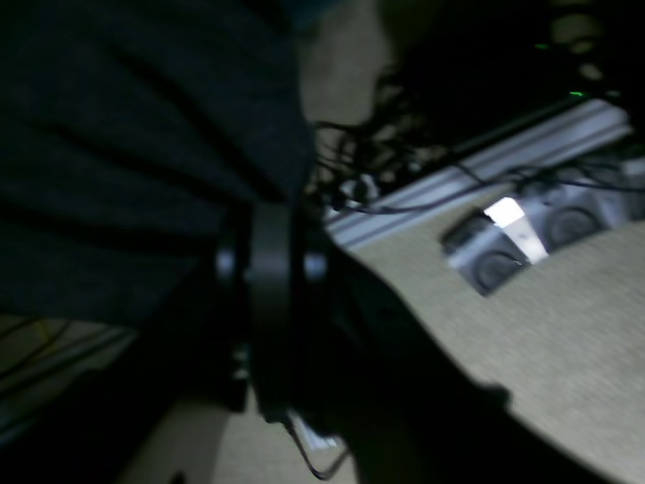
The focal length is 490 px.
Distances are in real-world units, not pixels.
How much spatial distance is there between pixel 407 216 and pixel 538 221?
8.11 inches

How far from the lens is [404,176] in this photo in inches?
34.25

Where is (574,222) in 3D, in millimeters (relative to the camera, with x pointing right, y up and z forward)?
(389, 29, 792)

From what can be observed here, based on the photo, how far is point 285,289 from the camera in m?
0.093

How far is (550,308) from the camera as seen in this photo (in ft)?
2.742

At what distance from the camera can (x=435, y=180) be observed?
852mm

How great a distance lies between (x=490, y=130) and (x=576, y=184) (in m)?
0.152

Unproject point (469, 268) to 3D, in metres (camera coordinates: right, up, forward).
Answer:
(0.248, -0.047, 0.856)

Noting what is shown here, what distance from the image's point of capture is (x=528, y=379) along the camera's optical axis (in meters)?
0.860

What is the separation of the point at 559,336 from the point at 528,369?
7.6cm

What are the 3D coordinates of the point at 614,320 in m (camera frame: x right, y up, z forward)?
(0.463, -0.126, 0.809)

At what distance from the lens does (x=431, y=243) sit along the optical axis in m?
0.885

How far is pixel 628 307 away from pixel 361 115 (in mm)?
534

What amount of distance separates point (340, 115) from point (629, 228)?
49.8cm

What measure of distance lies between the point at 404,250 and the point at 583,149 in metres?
0.317

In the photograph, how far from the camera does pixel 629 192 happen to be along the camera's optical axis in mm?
755

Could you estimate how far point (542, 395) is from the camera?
856mm

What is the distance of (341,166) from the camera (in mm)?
905
